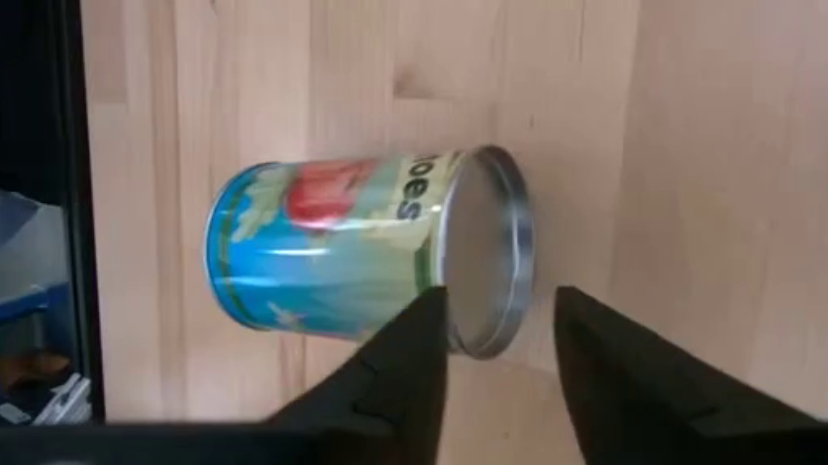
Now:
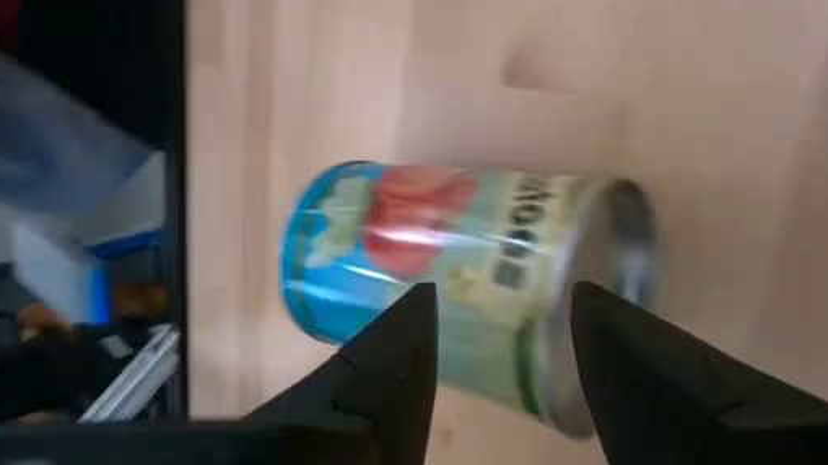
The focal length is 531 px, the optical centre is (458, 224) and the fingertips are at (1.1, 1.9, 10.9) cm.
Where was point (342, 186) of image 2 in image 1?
[263, 174]
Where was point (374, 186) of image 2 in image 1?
[292, 170]
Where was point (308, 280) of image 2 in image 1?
[235, 274]
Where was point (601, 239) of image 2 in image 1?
[483, 195]
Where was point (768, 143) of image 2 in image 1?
[604, 126]
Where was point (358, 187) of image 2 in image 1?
[278, 172]
